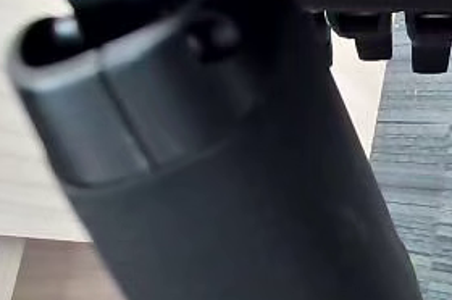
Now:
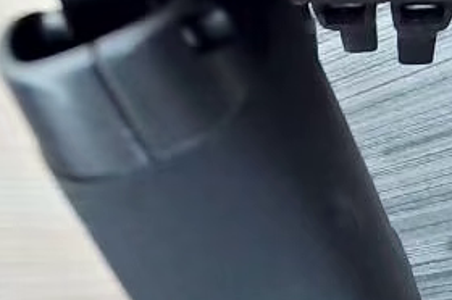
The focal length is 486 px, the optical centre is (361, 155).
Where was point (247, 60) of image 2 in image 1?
on the gripper
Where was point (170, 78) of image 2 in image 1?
on the gripper
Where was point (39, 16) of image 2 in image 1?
on the gripper
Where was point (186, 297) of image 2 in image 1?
on the gripper
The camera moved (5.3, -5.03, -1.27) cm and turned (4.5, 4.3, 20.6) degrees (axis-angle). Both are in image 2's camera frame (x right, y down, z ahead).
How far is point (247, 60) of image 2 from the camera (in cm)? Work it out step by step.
Match in image 1: it moves with the camera, so can't triangulate
Estimated depth: about 4.9 cm
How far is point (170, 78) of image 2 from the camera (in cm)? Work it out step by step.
Match in image 1: it moves with the camera, so can't triangulate
Estimated depth: about 4.5 cm
